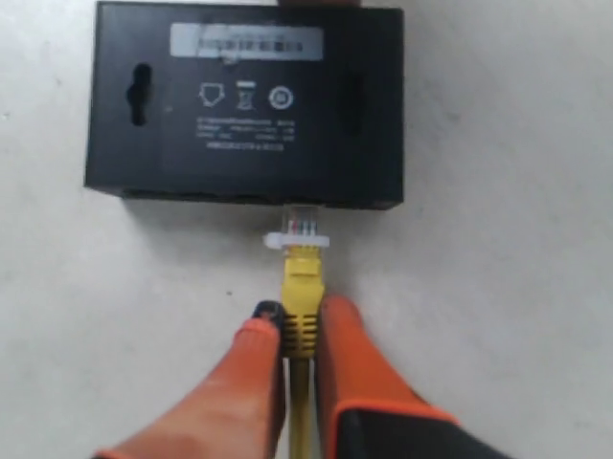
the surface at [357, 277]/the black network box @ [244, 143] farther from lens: the surface at [357, 277]
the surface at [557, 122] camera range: 147 mm
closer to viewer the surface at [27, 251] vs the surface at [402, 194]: the surface at [402, 194]
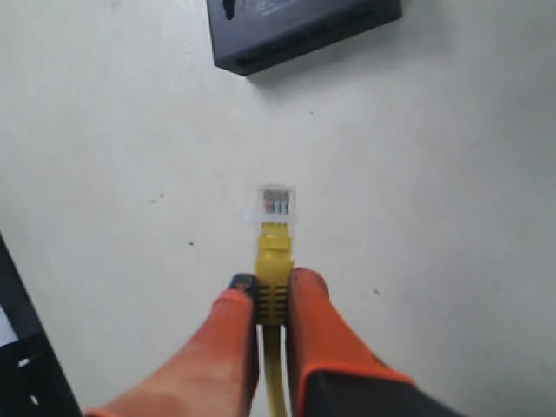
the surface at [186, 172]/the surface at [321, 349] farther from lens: the surface at [186, 172]
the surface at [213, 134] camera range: 234 mm
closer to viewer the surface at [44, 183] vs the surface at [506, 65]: the surface at [506, 65]
